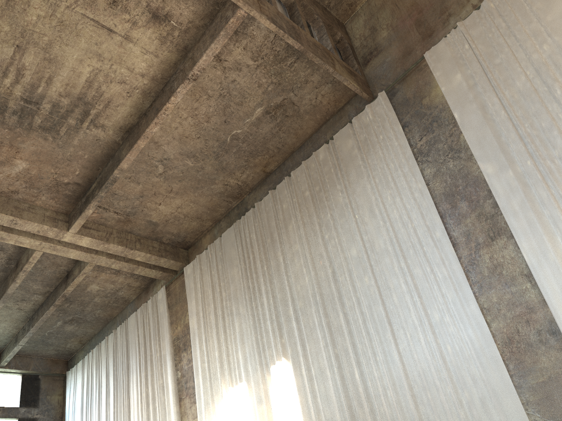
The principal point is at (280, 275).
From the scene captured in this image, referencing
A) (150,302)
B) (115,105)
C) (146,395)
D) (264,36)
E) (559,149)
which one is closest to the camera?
(559,149)

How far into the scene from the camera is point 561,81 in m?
7.36

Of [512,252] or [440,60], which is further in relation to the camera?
[440,60]

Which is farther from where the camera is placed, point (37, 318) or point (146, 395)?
point (37, 318)

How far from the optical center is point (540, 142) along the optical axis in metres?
7.37

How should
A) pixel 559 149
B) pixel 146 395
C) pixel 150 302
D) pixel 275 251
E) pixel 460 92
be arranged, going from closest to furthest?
pixel 559 149 < pixel 460 92 < pixel 275 251 < pixel 146 395 < pixel 150 302

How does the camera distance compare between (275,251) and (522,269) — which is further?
(275,251)

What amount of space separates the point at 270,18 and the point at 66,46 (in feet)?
12.2

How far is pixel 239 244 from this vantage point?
12591 millimetres

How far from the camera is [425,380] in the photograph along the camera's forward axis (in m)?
7.85

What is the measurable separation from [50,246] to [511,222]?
10.9m

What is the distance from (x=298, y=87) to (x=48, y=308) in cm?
1059

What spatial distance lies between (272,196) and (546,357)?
7.26 metres

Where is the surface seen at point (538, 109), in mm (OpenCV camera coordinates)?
(3987, -2576, 7462)

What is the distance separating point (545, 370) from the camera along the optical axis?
6.77 m

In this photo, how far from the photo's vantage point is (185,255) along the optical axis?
1476cm

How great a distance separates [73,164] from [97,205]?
154cm

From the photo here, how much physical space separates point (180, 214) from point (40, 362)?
1055 cm

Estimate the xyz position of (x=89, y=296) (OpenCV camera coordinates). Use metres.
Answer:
(-6.43, 0.69, 16.16)

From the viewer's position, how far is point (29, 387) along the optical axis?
19.0 metres

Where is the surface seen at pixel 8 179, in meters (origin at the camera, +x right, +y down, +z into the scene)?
(-6.30, -2.22, 11.15)

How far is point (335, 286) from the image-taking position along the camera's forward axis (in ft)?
32.1

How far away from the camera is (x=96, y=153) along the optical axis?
10967 millimetres
